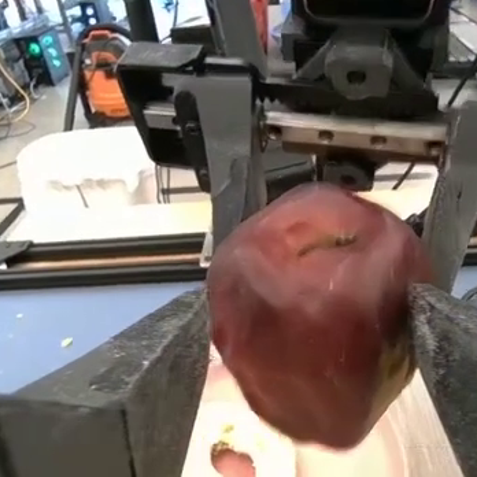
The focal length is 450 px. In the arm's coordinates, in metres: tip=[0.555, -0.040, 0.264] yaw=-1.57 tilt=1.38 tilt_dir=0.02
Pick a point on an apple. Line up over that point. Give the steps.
Apple: at (317, 265)
Where the gripper would land: (314, 311)
Offset right in the picture ≈ 0.001 m
Offset up in the picture ≈ 0.002 m
Picture right, in the arm's axes = (cos(yaw), sin(yaw)) = (cos(-1.57), sin(-1.57)) = (0.001, -1.000)
Picture up, in the arm's axes = (-sin(yaw), cos(yaw)) = (1.000, 0.001)
Move = offset right × picture right + offset up × picture up = 0.001 × (0.001, -1.000) + 0.002 × (1.000, 0.001) = (0.002, -0.001) m
New position = tip + move = (0.555, -0.040) + (0.002, -0.001) = (0.557, -0.041) m
Length of the move = √(0.002² + (-0.001)²) = 0.002 m
Lined up before moving (within 0.02 m)? 0.002 < 0.02, so yes
